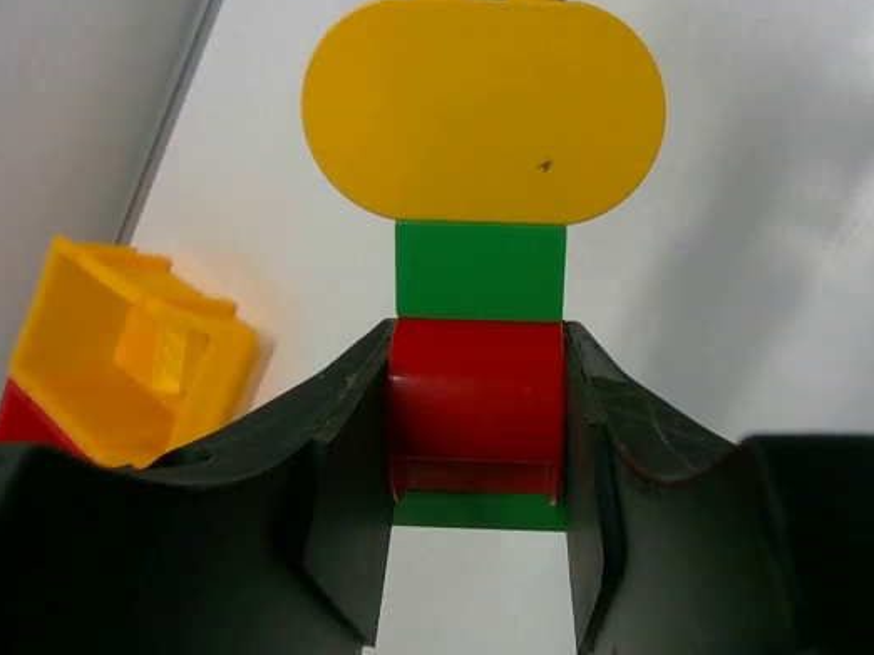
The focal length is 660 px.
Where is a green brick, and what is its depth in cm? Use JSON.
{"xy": [461, 270], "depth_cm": 12.1}
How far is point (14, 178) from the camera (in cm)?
53.6
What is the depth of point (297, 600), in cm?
7.3
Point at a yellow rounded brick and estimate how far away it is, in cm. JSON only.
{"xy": [513, 109], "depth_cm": 10.9}
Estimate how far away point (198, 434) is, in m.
0.46
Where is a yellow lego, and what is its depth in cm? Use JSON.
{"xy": [134, 361], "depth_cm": 55.4}
